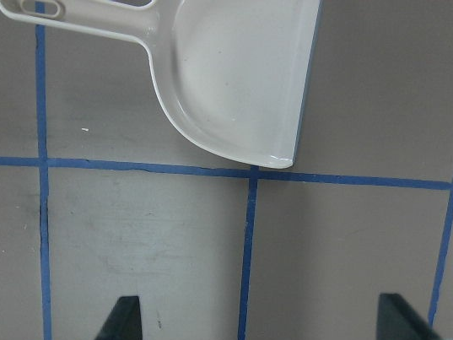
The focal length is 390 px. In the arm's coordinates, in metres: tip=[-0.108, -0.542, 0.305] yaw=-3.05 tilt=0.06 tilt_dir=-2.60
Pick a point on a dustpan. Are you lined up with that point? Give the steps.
Dustpan: at (229, 59)
Where the gripper would land: (232, 188)
Offset right in the image ≈ -0.001 m
Offset up in the image ≈ 0.141 m
Image right, in the arm's axes = (cos(yaw), sin(yaw)) = (cos(-3.05), sin(-3.05)) = (-0.996, -0.091)
Image up, in the arm's axes = (-sin(yaw), cos(yaw)) = (0.091, -0.996)
Move = offset right × image right + offset up × image up = -0.001 × (-0.996, -0.091) + 0.141 × (0.091, -0.996) = (0.014, -0.140) m
New position = tip + move = (-0.108, -0.542) + (0.014, -0.140) = (-0.094, -0.682) m
Length of the move = √(0.014² + (-0.140)²) = 0.141 m
Lined up (within 0.02 m)? 0.141 ≥ 0.02, so no
